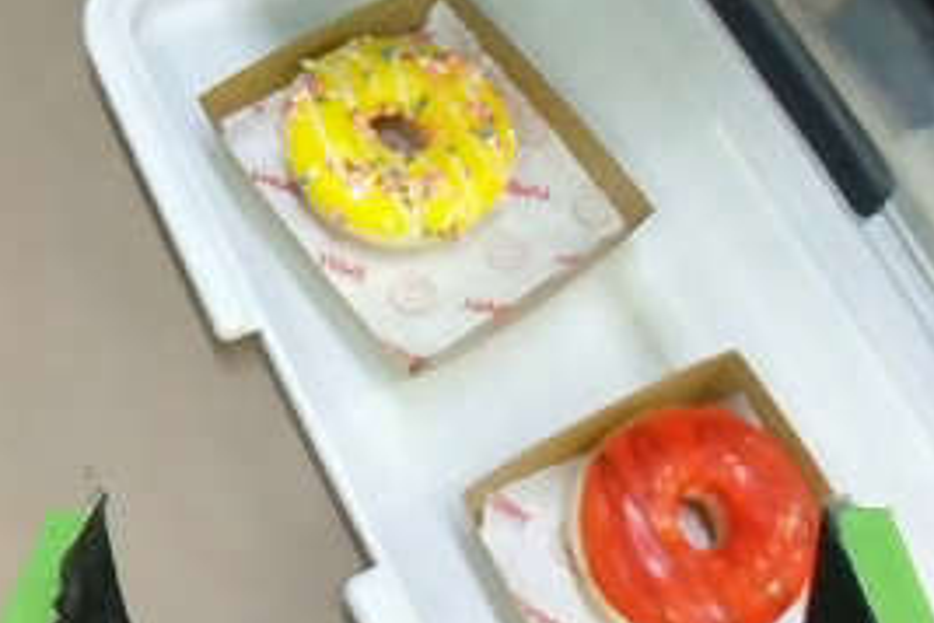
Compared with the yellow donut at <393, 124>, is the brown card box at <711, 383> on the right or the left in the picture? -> right
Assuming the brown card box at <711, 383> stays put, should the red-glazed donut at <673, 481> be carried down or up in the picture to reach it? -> up
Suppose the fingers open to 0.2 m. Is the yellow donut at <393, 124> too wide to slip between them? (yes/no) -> no
